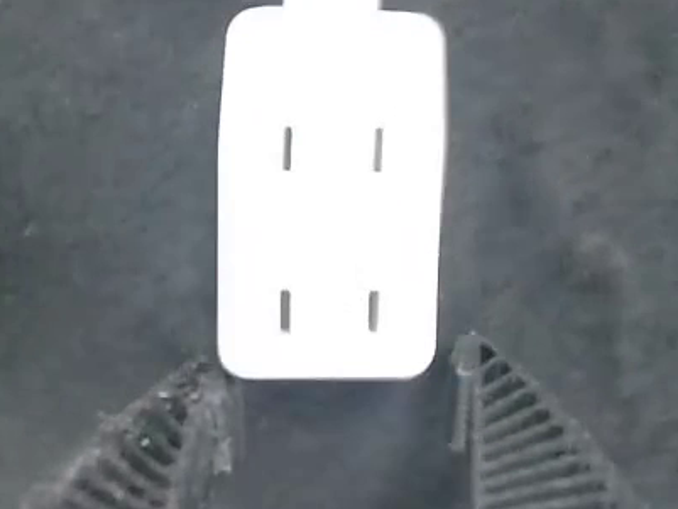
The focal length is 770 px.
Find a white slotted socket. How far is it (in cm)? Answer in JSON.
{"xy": [333, 124], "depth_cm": 10.4}
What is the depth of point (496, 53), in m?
0.118
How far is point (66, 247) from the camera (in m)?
0.121
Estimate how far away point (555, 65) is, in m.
0.119
